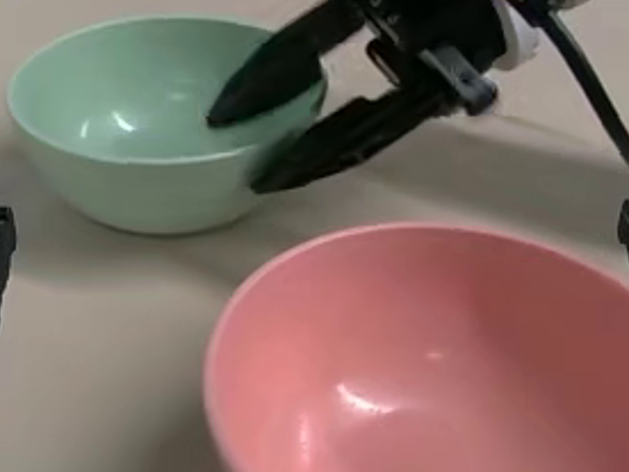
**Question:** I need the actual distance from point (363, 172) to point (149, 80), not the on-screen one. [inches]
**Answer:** ~4.3 inches

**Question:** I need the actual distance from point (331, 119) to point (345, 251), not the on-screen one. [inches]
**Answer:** ~3.0 inches

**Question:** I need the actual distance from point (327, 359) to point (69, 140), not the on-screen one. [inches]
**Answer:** ~7.0 inches

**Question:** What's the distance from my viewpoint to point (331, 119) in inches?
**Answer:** ~13.7 inches

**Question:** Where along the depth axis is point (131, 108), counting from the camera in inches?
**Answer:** ~16.7 inches

